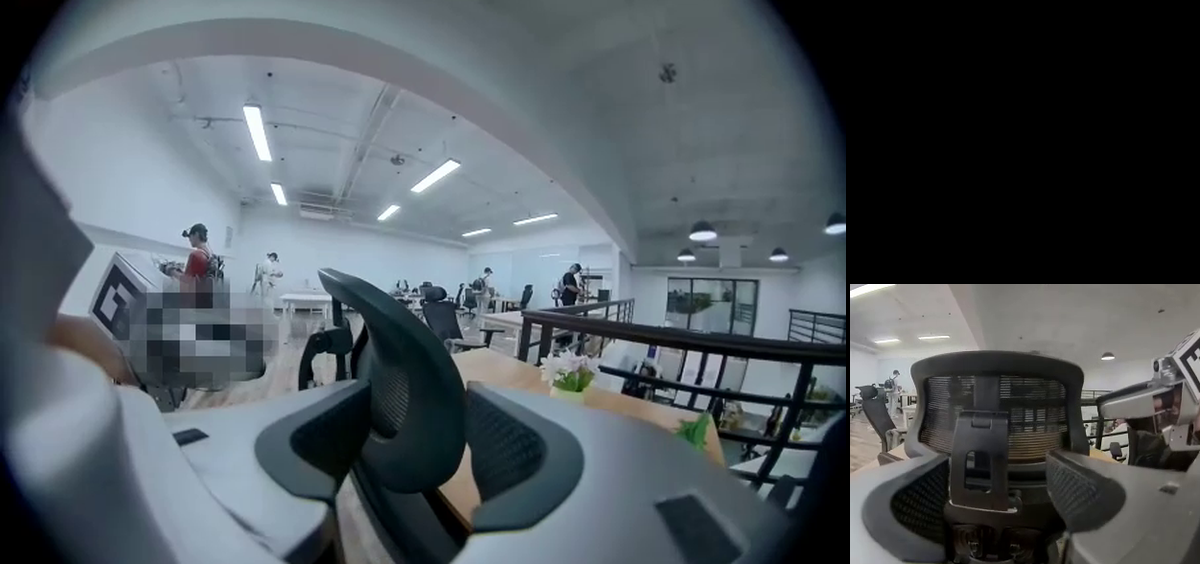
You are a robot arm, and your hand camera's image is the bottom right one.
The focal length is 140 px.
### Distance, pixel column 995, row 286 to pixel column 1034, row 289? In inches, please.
36.2in

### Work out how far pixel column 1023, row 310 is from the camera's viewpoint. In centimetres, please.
325.8cm

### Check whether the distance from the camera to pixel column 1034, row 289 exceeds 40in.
Yep

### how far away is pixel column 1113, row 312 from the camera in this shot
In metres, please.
3.240m

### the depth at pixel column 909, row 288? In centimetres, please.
161.2cm

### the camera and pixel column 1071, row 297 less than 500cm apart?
Yep

